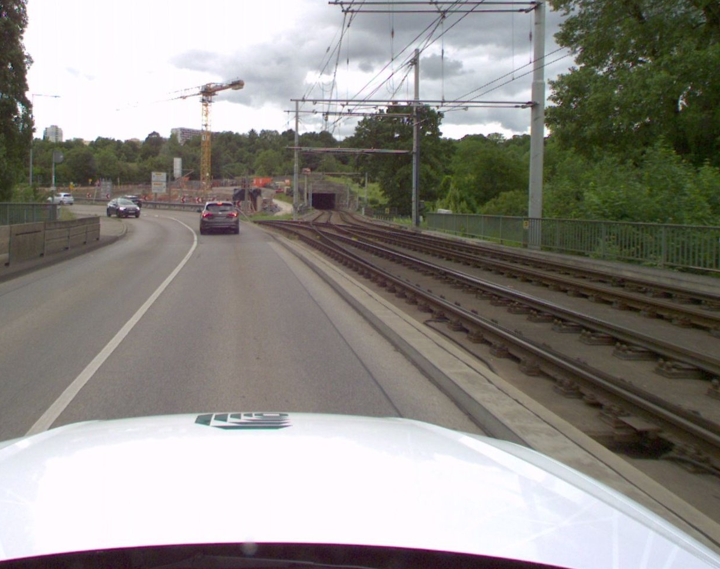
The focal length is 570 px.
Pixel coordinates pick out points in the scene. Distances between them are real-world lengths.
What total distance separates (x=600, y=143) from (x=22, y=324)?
36627 millimetres

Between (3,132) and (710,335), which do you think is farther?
(3,132)

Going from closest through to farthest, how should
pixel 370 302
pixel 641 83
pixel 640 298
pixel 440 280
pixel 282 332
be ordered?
pixel 282 332 < pixel 370 302 < pixel 640 298 < pixel 440 280 < pixel 641 83

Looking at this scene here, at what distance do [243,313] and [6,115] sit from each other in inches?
841

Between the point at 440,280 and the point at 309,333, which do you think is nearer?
the point at 309,333

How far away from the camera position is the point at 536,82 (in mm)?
20585

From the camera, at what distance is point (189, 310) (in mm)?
7771

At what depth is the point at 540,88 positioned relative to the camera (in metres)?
20.6

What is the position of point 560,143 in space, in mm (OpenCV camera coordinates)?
(11859, -8723, 37793)

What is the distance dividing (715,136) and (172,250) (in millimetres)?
32945

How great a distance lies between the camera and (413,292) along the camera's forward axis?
9.52 meters

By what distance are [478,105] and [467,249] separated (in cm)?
531

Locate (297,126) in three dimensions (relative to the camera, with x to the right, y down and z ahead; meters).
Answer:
(-6.33, -15.34, 55.28)

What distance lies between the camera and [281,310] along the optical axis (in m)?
8.02

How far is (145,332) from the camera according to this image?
660cm

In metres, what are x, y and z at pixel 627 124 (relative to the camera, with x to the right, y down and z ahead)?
(13.89, -8.71, 33.70)

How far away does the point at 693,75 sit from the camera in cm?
3329

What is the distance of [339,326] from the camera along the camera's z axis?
7058mm

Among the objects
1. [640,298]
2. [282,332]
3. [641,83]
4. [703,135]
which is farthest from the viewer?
[703,135]

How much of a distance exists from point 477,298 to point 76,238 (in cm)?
1138

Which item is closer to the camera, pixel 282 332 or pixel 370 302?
pixel 282 332

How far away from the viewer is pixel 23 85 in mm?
23310

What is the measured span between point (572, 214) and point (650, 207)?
7.22 feet
